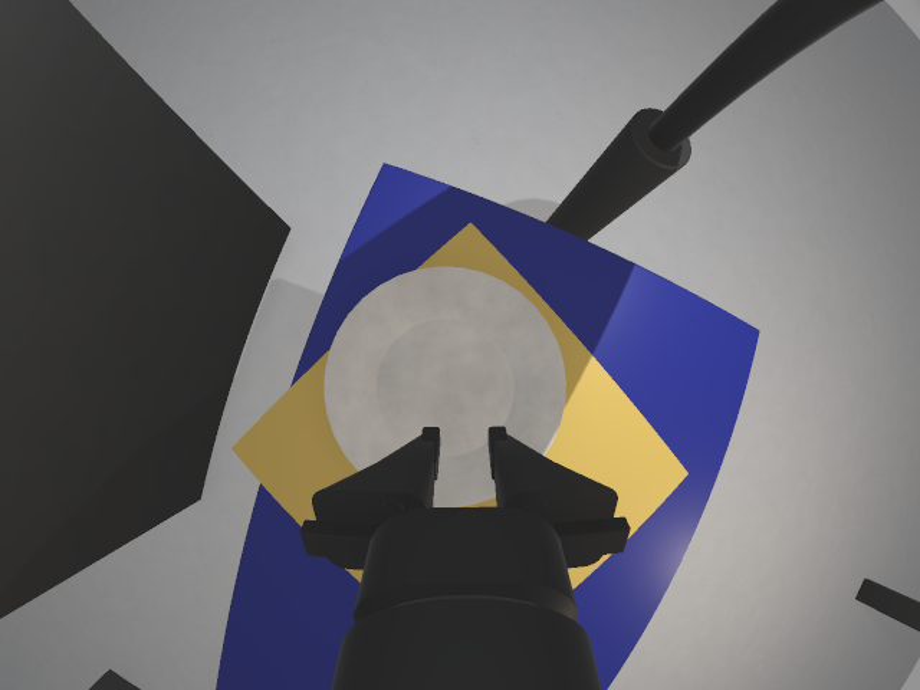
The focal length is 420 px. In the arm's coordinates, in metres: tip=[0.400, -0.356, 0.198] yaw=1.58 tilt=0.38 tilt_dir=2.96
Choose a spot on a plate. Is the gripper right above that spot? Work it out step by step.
Plate: pixel (444, 375)
Spot straight below the gripper: (443, 388)
Offset right in the image ~ 0.002 m
Offset up in the image ~ 0.013 m
Image right, in the arm's axes = (cos(yaw), sin(yaw)) = (cos(1.58), sin(1.58)) = (-0.009, 1.000)
Image up, in the arm's axes = (-sin(yaw), cos(yaw)) = (-1.000, -0.009)
Move = offset right * image right + offset up * image up = 0.002 * (-0.009, 1.000) + 0.013 * (-1.000, -0.009) = (-0.013, 0.002) m
New position = tip + move = (0.400, -0.356) + (-0.013, 0.002) = (0.387, -0.354) m
Length of the move = sqrt((-0.013)**2 + 0.002**2) = 0.013 m
Lined up (within 0.02 m)? 0.013 < 0.02, so yes
